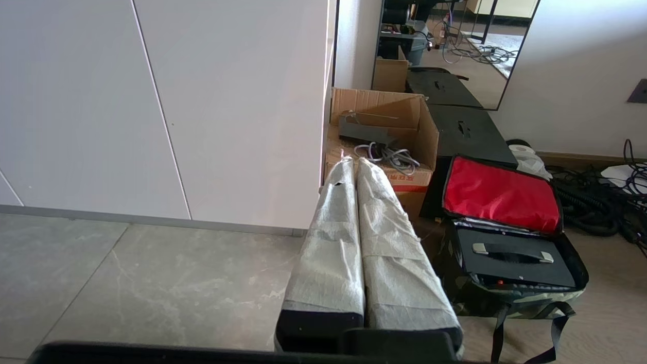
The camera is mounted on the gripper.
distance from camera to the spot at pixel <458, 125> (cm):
115
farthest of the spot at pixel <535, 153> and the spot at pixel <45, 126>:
spot at pixel <535, 153>
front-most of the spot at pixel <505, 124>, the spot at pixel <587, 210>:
spot at pixel <587, 210>
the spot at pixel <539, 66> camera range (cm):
119
